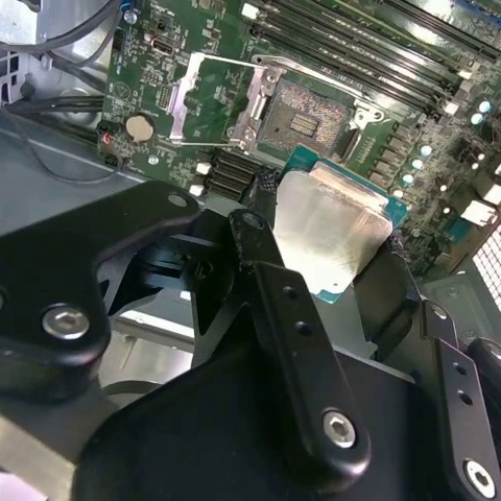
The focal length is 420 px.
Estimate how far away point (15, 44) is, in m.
0.209
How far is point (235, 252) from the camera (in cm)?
9.9
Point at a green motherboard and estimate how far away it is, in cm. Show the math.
Position in the image: (406, 91)
Edge pixels: (128, 19), (500, 152)
Size in pixels = √((500 - 128)² + (152 - 19)²) = 395 px
True size ≈ 28.1 cm
Depth = focal length × true size / size in pixels = 420 × 28.1 / 395 = 29.9 cm
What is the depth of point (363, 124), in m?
0.304
